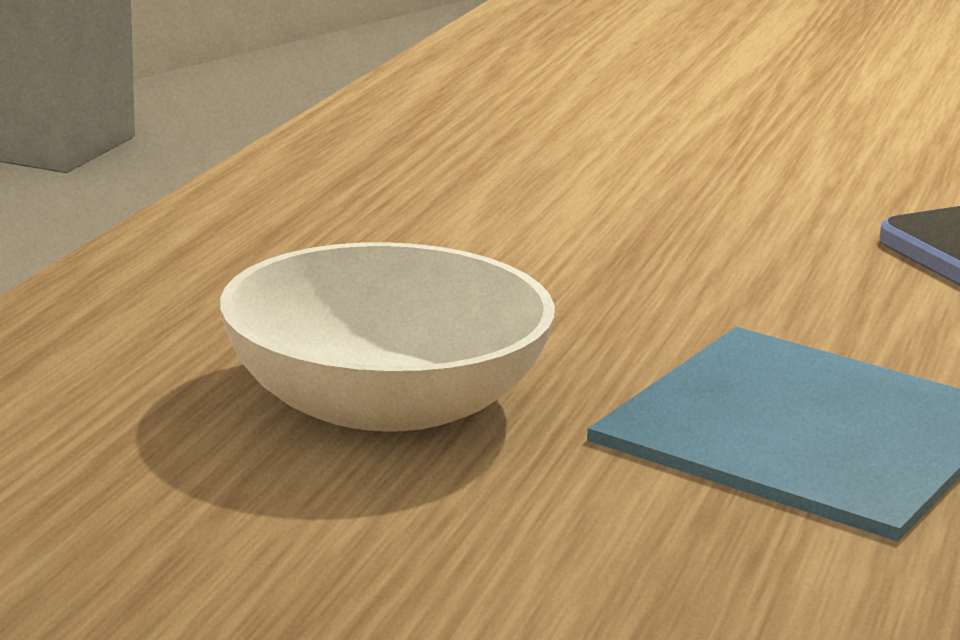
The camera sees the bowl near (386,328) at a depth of 55.5 centimetres.
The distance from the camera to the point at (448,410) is 49.2 centimetres.
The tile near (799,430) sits 51.4 centimetres from the camera.
